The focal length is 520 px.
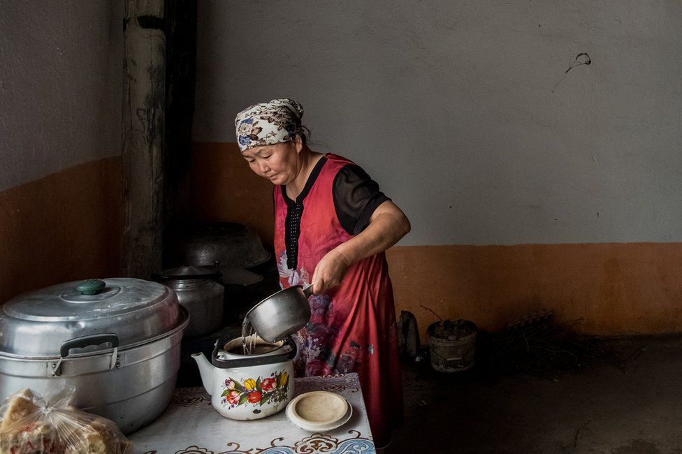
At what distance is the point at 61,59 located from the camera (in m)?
1.68

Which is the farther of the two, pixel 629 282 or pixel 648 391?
pixel 629 282

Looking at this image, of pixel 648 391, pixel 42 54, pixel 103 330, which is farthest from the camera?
pixel 648 391

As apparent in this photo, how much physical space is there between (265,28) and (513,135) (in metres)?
1.92

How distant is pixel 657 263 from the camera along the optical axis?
4121 mm

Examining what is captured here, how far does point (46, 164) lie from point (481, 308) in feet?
10.7

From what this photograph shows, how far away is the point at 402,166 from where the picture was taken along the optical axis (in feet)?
12.5

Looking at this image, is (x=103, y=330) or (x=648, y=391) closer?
(x=103, y=330)

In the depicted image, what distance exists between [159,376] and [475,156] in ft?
10.4

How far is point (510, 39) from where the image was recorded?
3721 mm

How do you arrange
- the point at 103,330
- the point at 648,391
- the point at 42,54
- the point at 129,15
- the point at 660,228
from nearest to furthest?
1. the point at 103,330
2. the point at 42,54
3. the point at 129,15
4. the point at 648,391
5. the point at 660,228

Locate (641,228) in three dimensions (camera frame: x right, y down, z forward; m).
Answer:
(2.34, 0.01, 4.08)

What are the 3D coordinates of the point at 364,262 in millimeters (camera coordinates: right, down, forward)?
(80, 120, 1787)

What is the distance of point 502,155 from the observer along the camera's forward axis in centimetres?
387

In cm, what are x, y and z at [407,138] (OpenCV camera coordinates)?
(48, -64, 377)

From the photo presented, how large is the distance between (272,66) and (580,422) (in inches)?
115

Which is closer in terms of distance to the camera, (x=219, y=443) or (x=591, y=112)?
(x=219, y=443)

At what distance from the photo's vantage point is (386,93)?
369 cm

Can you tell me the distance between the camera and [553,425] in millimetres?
2969

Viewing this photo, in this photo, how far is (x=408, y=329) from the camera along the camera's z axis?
3.76 metres

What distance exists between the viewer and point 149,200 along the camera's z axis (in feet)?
7.75

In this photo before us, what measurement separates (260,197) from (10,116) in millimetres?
2331

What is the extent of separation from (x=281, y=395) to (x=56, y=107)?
3.82ft
